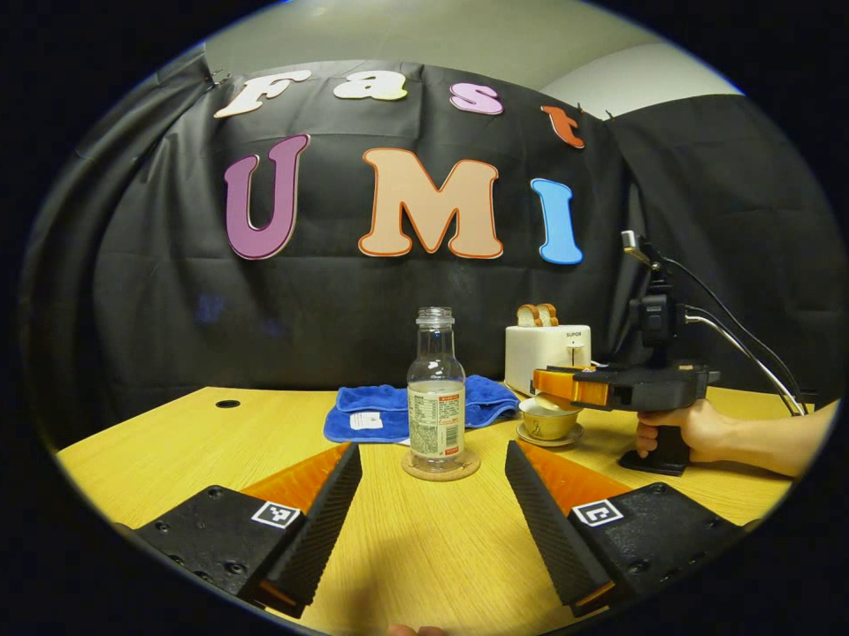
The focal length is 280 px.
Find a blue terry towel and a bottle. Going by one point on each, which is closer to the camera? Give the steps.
Blue terry towel: at (368, 418), depth ~ 41.8 cm
Bottle: at (435, 376), depth ~ 26.6 cm
Depths: 26.6 < 41.8
Closer to the camera: bottle
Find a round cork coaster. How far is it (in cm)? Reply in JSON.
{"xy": [470, 460], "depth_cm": 29.2}
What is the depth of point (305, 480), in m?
0.097
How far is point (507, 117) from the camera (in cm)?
64.1
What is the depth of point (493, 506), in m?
0.202
